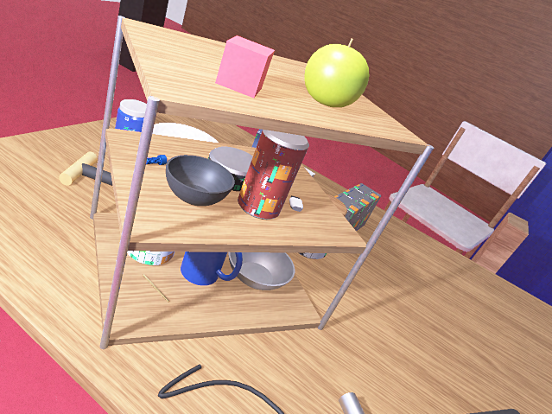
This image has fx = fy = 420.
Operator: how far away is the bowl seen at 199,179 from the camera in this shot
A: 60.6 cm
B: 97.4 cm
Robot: A
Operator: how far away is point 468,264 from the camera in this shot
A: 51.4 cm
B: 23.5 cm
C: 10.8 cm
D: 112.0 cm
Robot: D
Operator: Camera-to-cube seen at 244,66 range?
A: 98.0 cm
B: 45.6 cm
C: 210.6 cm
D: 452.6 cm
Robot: B
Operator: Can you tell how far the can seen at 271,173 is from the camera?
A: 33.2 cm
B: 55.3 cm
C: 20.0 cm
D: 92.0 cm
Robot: B
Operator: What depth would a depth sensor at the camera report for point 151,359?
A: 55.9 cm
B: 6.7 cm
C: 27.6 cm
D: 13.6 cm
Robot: A
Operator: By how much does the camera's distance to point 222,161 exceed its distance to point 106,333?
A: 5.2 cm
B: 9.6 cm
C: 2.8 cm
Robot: B
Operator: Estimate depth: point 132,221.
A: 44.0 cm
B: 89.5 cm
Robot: A
